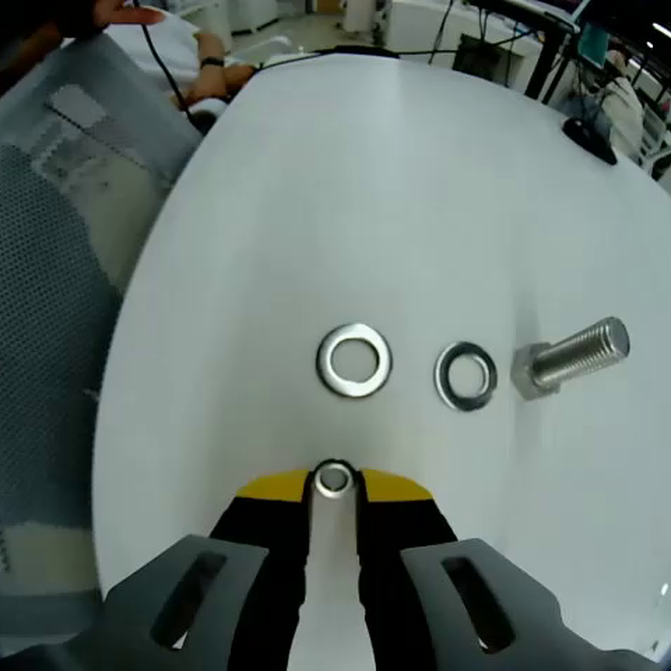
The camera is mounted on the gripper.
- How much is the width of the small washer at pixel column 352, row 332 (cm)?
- approx. 3.5 centimetres
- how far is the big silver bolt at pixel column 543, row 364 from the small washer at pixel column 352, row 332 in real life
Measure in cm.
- approx. 9.8 centimetres
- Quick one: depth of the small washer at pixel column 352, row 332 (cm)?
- approx. 14.3 centimetres
